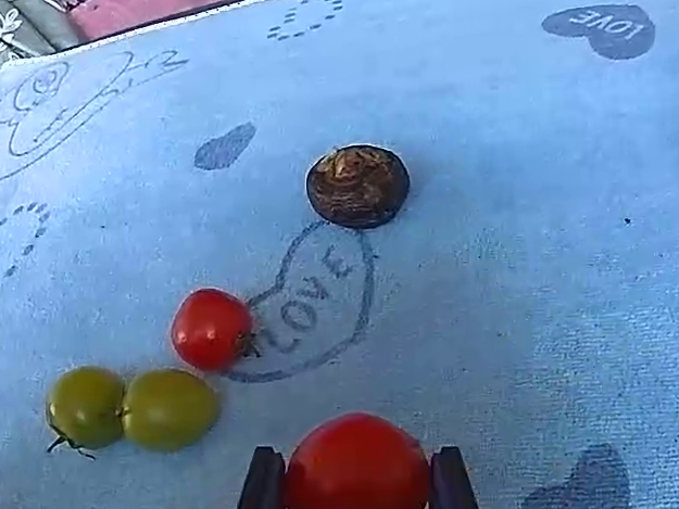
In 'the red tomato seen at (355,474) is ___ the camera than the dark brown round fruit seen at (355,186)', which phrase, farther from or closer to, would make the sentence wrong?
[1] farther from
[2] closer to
[1]
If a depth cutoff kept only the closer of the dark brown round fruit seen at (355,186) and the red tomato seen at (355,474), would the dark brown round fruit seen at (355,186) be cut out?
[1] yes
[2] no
[1]
